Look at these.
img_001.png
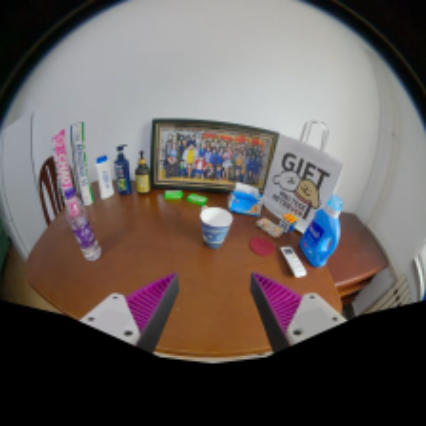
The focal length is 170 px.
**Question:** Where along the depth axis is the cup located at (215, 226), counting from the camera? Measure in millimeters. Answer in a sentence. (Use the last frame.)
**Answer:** The cup located at (215, 226) is at a depth of 449 mm.

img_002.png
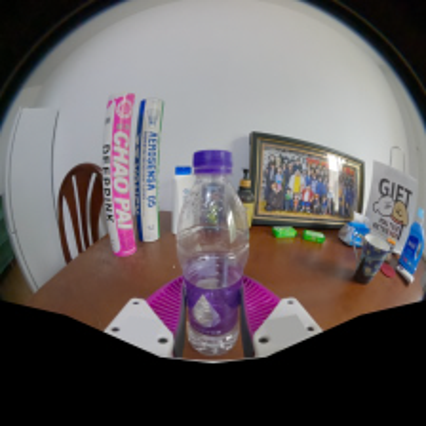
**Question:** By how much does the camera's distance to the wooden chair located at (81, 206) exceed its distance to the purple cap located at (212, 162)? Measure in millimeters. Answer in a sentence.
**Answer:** The camera's distance to the wooden chair located at (81, 206) is greater than its distance to the purple cap located at (212, 162) by 448 mm.

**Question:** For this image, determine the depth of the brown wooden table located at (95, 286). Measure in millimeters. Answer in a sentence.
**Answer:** The brown wooden table located at (95, 286) appears at a camera distance of 233 mm.

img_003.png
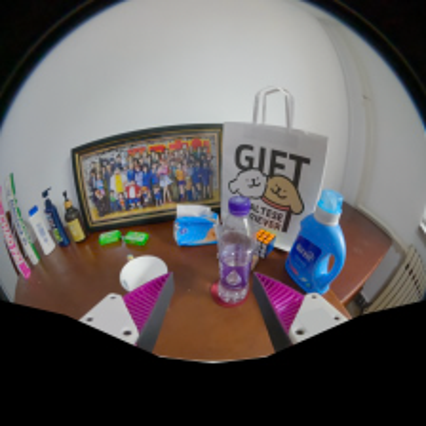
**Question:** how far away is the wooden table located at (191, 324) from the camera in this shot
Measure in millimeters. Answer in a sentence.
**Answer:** The z-distance from the camera to the wooden table located at (191, 324) is 281 mm.

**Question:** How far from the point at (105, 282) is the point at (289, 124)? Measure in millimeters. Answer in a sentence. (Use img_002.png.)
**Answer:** Between the point at (289, 124) and the point at (105, 282), the distance is 810 mm.

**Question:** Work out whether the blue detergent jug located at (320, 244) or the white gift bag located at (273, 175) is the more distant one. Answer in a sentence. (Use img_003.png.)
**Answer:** From the camera's viewpoint, the farther of the blue detergent jug located at (320, 244) and the white gift bag located at (273, 175) is the white gift bag.

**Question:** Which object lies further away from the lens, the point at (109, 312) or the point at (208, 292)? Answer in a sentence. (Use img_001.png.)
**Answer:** Of the point at (109, 312) and the point at (208, 292), the camera is farther from the point at (208, 292).

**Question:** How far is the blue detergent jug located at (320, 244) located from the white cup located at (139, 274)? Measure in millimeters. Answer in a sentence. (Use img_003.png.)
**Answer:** The segment joining the blue detergent jug located at (320, 244) and the white cup located at (139, 274) has a length of 370 mm.

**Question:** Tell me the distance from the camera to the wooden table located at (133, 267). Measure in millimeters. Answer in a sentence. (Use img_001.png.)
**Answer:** The wooden table located at (133, 267) sits 417 mm from the camera.

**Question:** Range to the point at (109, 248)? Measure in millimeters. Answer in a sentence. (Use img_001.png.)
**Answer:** The point at (109, 248) lies at roughly 451 mm from the camera.

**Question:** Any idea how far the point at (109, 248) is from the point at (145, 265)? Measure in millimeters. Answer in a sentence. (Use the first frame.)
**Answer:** The 3D distance between the point at (109, 248) and the point at (145, 265) comes to 149 mm.

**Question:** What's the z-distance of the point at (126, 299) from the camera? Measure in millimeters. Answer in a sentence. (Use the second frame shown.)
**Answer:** Relative to the camera, the point at (126, 299) sits at a depth of 227 mm.

